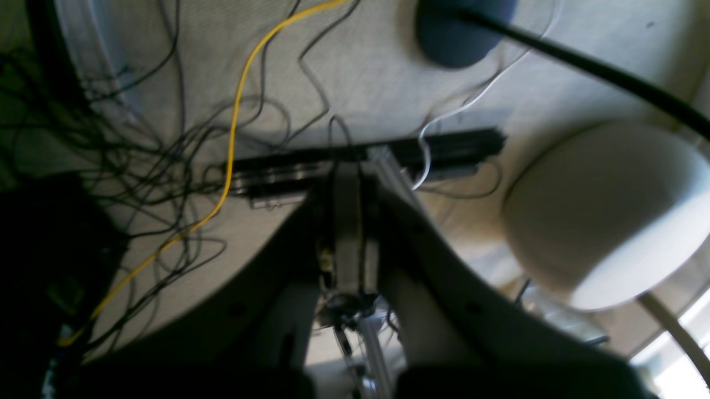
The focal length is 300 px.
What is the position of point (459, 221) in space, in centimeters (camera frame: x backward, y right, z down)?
(-108.1, 36.6, 7.6)

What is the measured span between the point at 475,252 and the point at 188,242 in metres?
1.045

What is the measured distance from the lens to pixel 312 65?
625mm

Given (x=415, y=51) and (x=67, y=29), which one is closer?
(x=67, y=29)

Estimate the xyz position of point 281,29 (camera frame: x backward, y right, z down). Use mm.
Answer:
(-567, -139, -320)

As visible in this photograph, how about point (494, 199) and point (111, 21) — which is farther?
point (494, 199)

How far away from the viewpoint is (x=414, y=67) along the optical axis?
0.677 meters

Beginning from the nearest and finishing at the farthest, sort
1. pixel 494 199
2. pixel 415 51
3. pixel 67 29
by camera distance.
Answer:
pixel 67 29, pixel 415 51, pixel 494 199

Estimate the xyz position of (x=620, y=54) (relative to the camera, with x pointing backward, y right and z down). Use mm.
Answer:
(-771, 680, -374)

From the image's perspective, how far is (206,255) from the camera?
89.1cm

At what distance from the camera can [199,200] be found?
0.765 metres

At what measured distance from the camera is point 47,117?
565mm

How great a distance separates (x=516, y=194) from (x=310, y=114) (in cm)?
68.7

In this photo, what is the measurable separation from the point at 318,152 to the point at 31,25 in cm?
53.0

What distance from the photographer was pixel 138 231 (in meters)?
0.782

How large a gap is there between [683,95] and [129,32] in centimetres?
146.5

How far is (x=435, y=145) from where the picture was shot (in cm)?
79.6

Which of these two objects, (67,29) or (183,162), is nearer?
(67,29)

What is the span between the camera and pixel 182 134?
651 mm

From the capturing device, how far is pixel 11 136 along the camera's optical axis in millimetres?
570

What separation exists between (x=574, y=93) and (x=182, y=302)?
1.341 m

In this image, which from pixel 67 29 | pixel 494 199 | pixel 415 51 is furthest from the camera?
pixel 494 199

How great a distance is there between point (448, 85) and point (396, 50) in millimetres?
165
